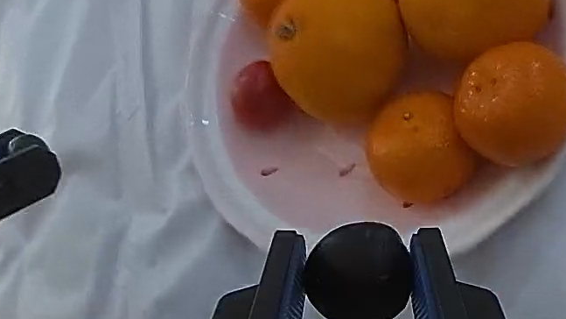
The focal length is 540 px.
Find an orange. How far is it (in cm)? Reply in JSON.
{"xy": [517, 98], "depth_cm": 17.1}
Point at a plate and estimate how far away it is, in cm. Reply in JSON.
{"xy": [303, 177], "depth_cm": 24.9}
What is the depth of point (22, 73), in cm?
36.1
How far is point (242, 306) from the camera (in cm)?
9.5
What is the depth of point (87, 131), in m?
0.31
